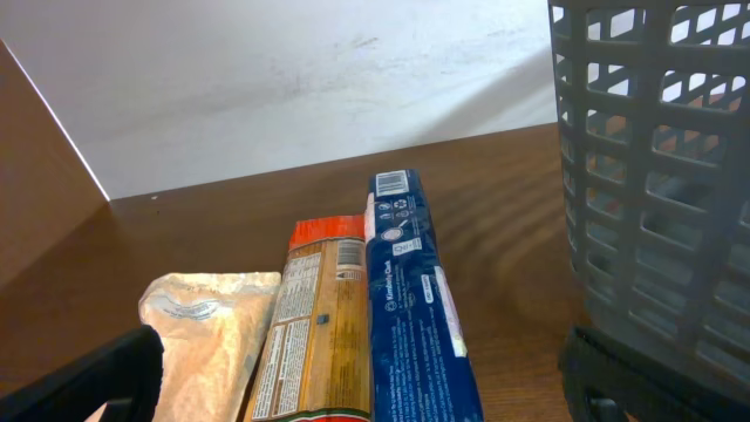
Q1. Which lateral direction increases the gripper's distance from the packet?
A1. right

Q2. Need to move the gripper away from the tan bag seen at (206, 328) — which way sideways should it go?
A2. right

